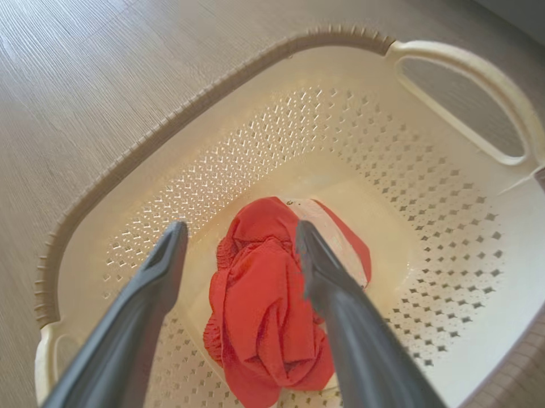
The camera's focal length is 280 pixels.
**Question:** What's farther from the viewpoint: the spot at pixel column 72, row 326 or the spot at pixel column 206, row 265?
**Answer:** The spot at pixel column 206, row 265.

**Question:** Is the spot at pixel column 418, row 218 out past 4 inches from the camera? True or false?
**Answer:** True.

**Question:** I need to know: is the clothing seen at column 268, row 317 nearer the camera than the spot at pixel column 253, row 24 is? True or false?
**Answer:** True.

**Question:** Compute the depth of the spot at pixel column 121, row 32 in camera coordinates.
**Answer:** 16.2 inches.

